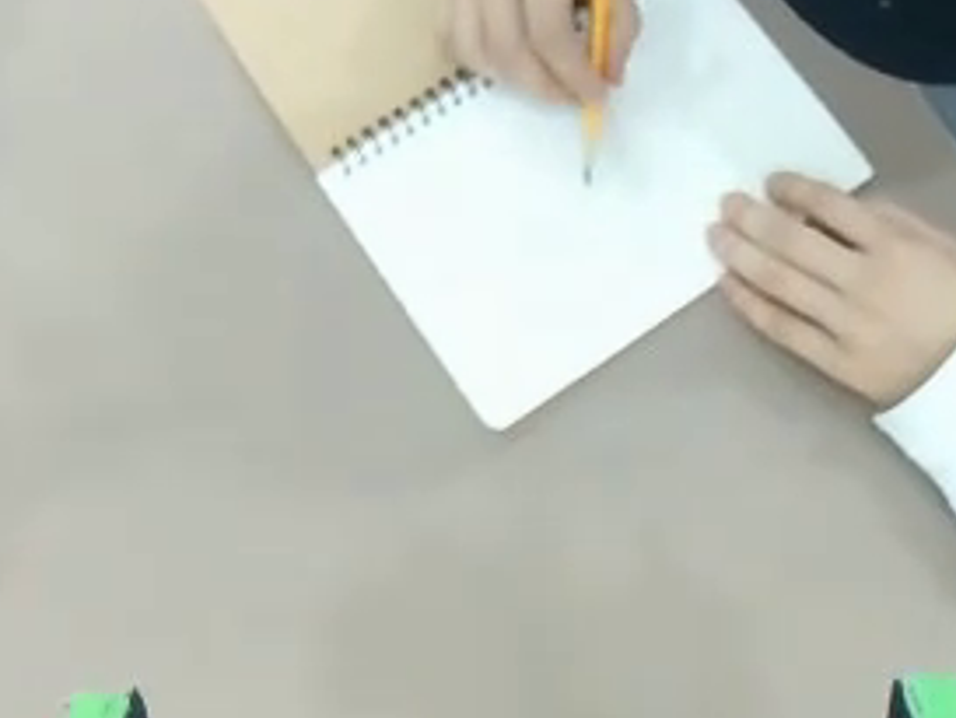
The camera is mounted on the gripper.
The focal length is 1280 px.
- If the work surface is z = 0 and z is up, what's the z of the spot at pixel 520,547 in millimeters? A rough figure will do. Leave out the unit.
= 0
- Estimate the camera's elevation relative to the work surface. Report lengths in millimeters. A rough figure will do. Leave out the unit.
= 531
